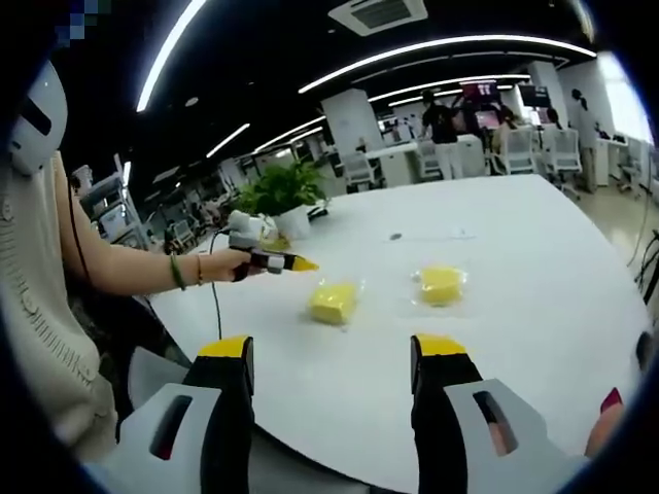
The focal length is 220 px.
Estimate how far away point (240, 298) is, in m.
0.624
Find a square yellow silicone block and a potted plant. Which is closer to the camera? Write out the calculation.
Square yellow silicone block: at (333, 303), depth ≈ 41.3 cm
Potted plant: at (282, 195), depth ≈ 79.1 cm
Depths: 41.3 < 79.1
Closer: square yellow silicone block
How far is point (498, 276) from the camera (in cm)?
34.5
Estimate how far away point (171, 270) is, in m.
0.328
